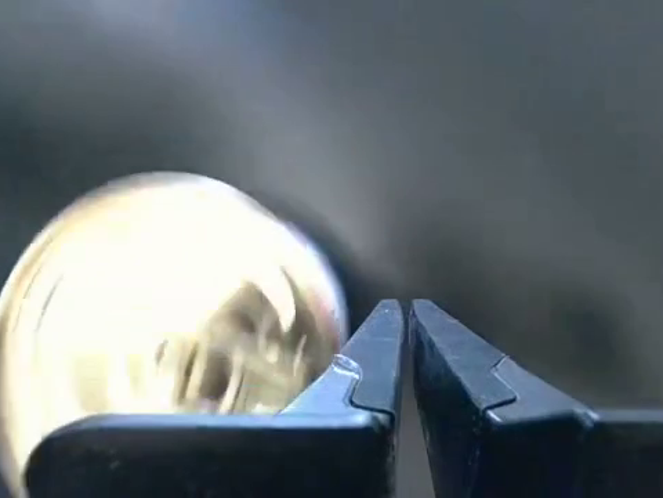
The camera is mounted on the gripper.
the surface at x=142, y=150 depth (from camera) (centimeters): 16.4
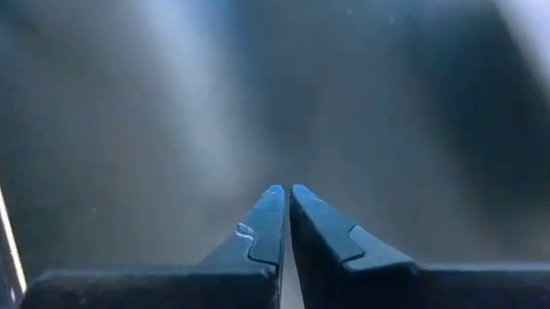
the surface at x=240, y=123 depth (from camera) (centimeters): 31.8
